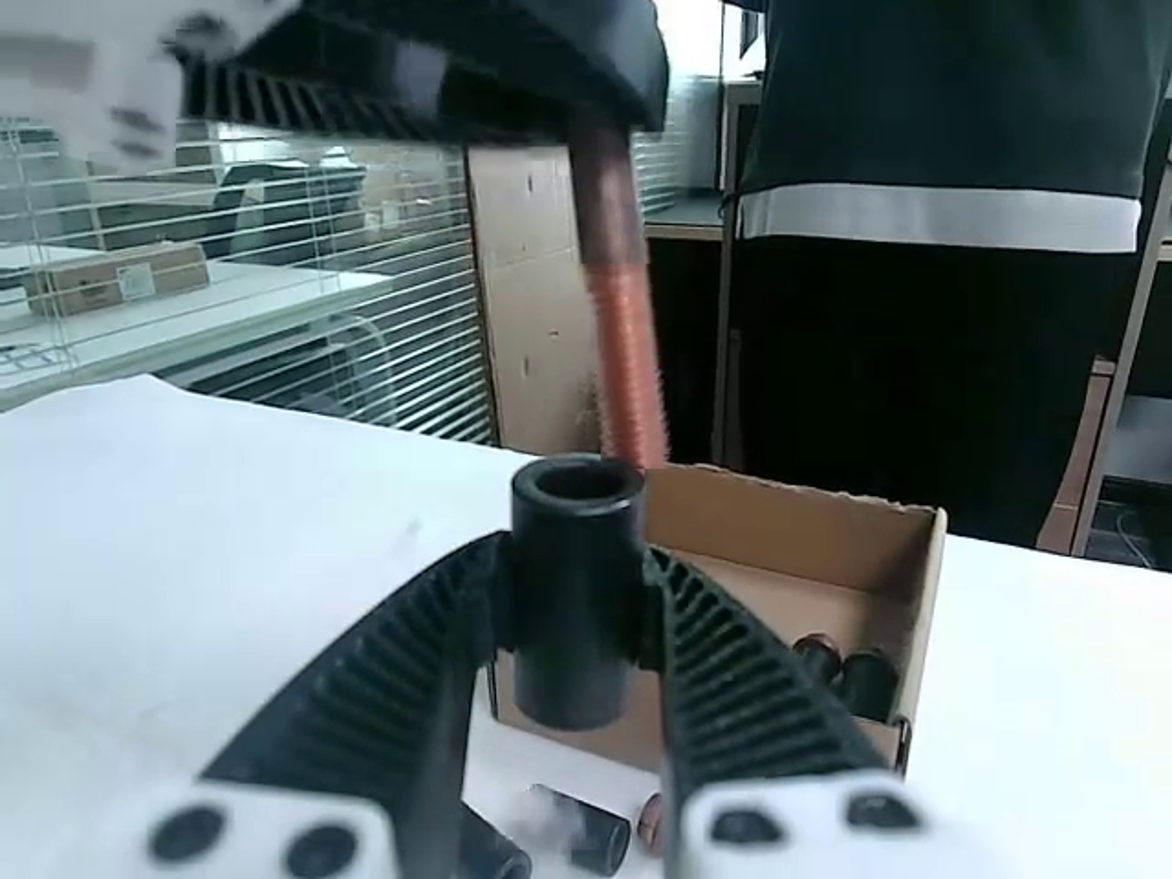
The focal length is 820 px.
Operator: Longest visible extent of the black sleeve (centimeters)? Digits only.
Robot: 4.6
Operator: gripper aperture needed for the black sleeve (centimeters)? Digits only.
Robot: 2.2
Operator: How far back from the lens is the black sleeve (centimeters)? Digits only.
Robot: 13.2
